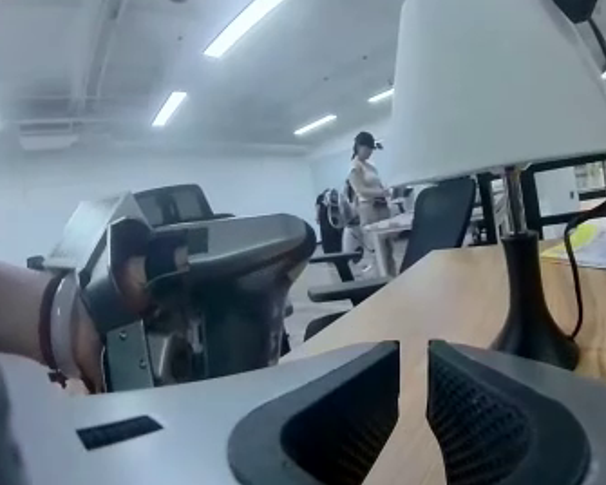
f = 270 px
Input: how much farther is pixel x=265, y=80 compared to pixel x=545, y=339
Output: 478.0 centimetres
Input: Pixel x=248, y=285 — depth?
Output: 18.5 centimetres
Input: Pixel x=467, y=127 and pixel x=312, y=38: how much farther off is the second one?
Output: 364.4 centimetres
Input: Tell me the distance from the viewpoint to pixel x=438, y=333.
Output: 32.7 centimetres
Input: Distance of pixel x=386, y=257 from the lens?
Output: 219.2 centimetres
